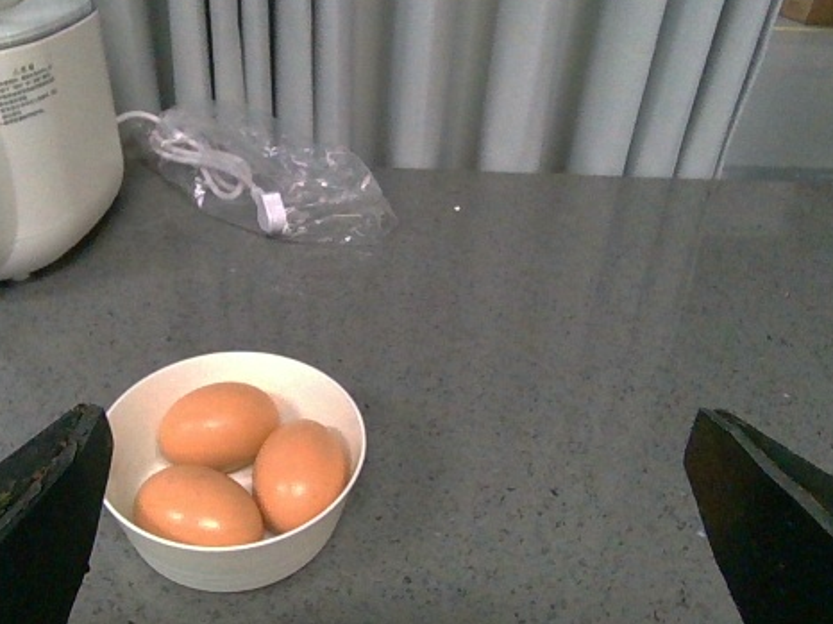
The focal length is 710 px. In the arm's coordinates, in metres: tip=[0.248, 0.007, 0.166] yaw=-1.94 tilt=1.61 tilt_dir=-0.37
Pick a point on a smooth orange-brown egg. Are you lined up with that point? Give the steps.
Smooth orange-brown egg: pixel (190, 505)
Spot straight below the gripper: below the image
Offset right in the image ≈ -0.066 m
Offset up in the image ≈ 0.129 m
Image right, in the arm's axes = (cos(yaw), sin(yaw)) = (cos(-1.94), sin(-1.94)) = (-0.361, -0.933)
Image up, in the arm's axes = (-sin(yaw), cos(yaw)) = (0.933, -0.361)
Move = offset right · image right + offset up · image up = -0.066 · (-0.361, -0.933) + 0.129 · (0.933, -0.361) = (0.144, 0.015) m
Target = tip + move = (0.248, 0.007) + (0.144, 0.015) = (0.392, 0.022) m
Distance to move = √(0.144² + 0.015²) = 0.145 m
Lined up (within 0.02 m)? 0.145 ≥ 0.02, so no
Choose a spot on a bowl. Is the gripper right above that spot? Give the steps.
Bowl: pixel (304, 392)
Spot straight below the gripper: below the image
Offset right in the image ≈ -0.023 m
Offset up in the image ≈ 0.206 m
Image right, in the arm's axes = (cos(yaw), sin(yaw)) = (cos(-1.94), sin(-1.94)) = (-0.361, -0.933)
Image up, in the arm's axes = (-sin(yaw), cos(yaw)) = (0.933, -0.361)
Move = offset right · image right + offset up · image up = -0.023 · (-0.361, -0.933) + 0.206 · (0.933, -0.361) = (0.201, -0.053) m
Target = tip + move = (0.248, 0.007) + (0.201, -0.053) = (0.449, -0.046) m
Distance to move = √(0.201² + (-0.053)²) = 0.208 m
Lined up (within 0.02 m)? 0.208 ≥ 0.02, so no
